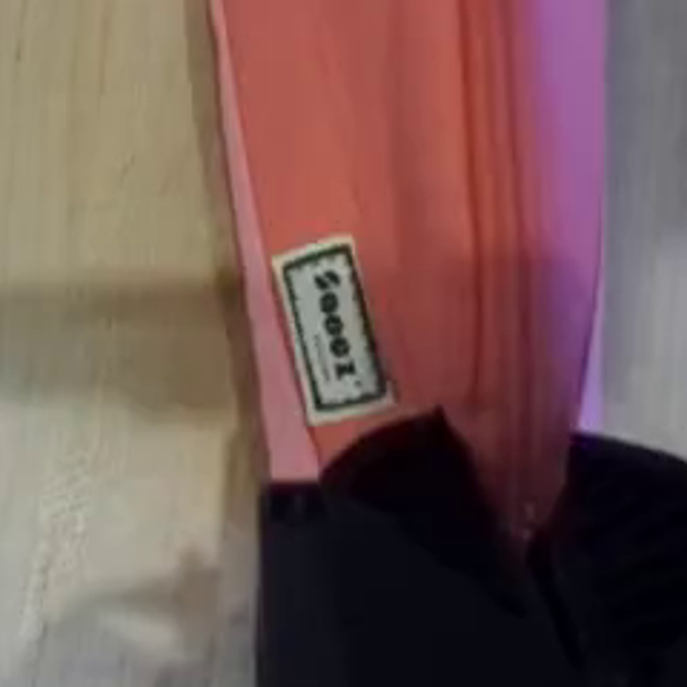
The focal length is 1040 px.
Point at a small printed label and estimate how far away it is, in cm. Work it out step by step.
Location: (316, 270)
Endpoints: (309, 246), (352, 415)
Apparent size = √((352 - 309)² + (415 - 246)²) = 174 px
True size ≈ 3.5 cm
Distance from the camera = focal length × true size / apparent size = 1040 × 3.5 / 174 = 20.9 cm
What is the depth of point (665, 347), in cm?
26.3
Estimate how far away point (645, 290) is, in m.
0.264
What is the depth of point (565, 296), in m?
0.178
